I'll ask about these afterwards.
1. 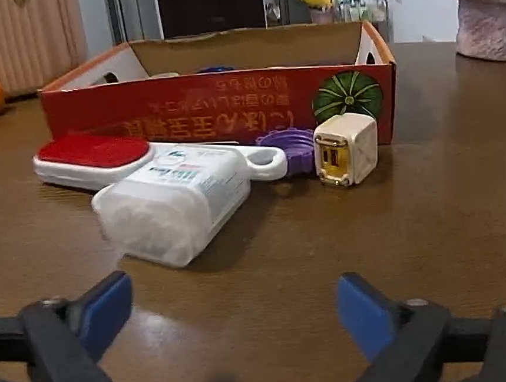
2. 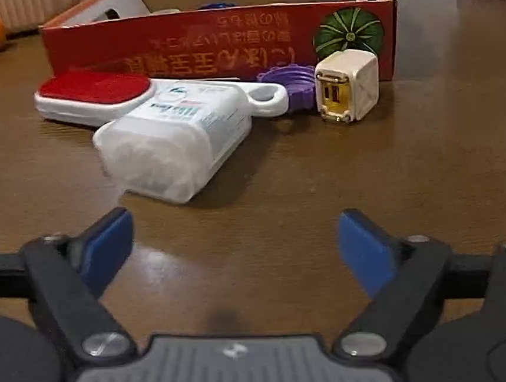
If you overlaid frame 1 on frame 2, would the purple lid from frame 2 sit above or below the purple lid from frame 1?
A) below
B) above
B
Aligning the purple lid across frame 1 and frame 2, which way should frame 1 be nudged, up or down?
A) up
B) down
A
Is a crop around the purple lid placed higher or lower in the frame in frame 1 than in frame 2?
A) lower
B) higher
A
